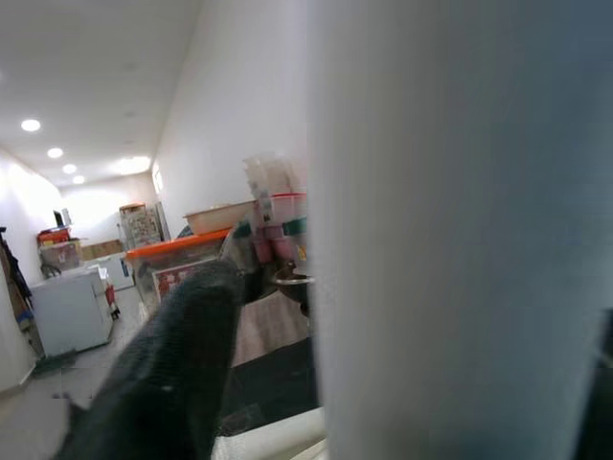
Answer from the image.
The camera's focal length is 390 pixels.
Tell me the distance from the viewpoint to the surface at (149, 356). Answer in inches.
2.6 inches from the camera.
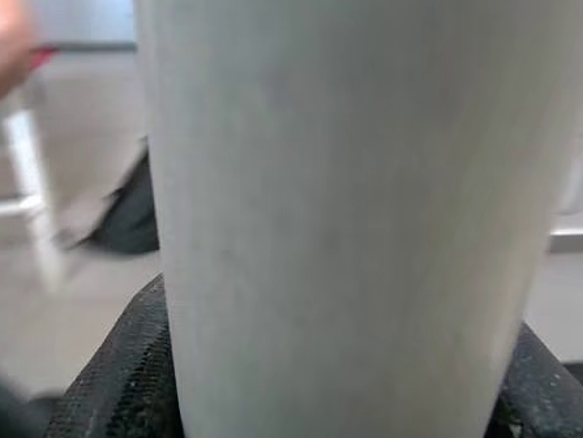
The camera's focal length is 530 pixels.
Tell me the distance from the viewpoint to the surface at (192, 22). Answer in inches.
1.8 inches from the camera.
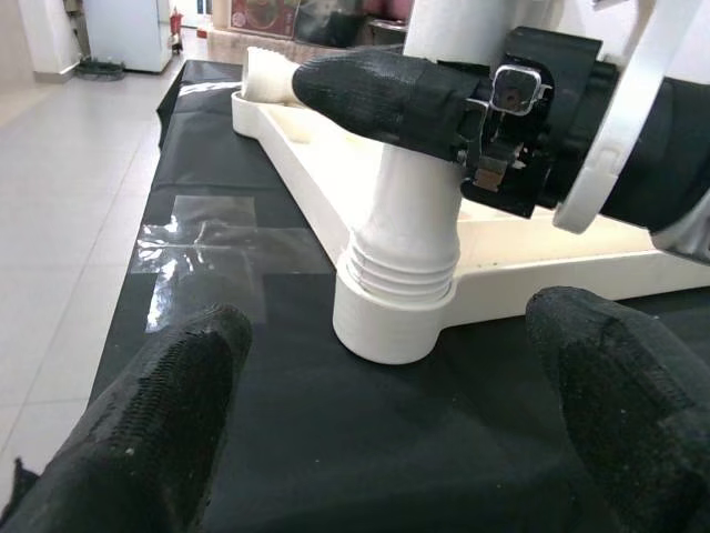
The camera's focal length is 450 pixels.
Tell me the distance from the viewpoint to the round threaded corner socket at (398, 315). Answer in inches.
8.3 inches from the camera.
